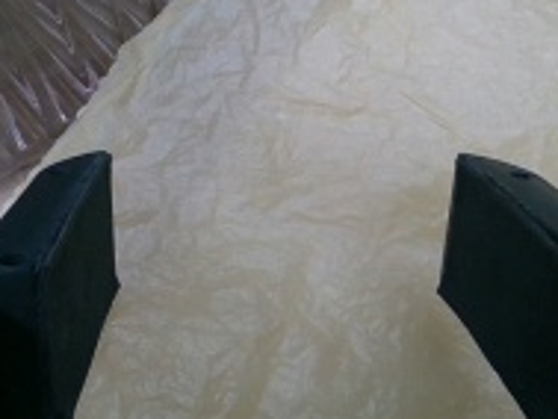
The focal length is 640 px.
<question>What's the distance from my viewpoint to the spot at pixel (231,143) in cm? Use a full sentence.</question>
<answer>The camera is separated from the spot at pixel (231,143) by 13.2 centimetres.</answer>
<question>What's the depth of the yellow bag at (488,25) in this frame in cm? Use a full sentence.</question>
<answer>In this image, the depth of the yellow bag at (488,25) is roughly 14.4 centimetres.</answer>
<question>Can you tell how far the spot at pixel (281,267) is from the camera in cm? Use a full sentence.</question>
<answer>In camera coordinates, the spot at pixel (281,267) has a depth of 12.4 centimetres.</answer>
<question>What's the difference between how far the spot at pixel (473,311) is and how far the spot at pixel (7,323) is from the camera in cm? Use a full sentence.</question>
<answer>The front-to-back separation from the spot at pixel (7,323) back to the spot at pixel (473,311) is 3.4 centimetres.</answer>
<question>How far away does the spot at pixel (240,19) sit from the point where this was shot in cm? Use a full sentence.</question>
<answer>The estimated depth of the spot at pixel (240,19) from the camera is 13.8 centimetres.</answer>
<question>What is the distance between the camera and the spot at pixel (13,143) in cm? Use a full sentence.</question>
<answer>The spot at pixel (13,143) lies at roughly 14.5 centimetres from the camera.</answer>
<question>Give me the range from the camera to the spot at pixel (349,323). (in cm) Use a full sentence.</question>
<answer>From the look of it, the spot at pixel (349,323) is 12.1 centimetres from the camera.</answer>
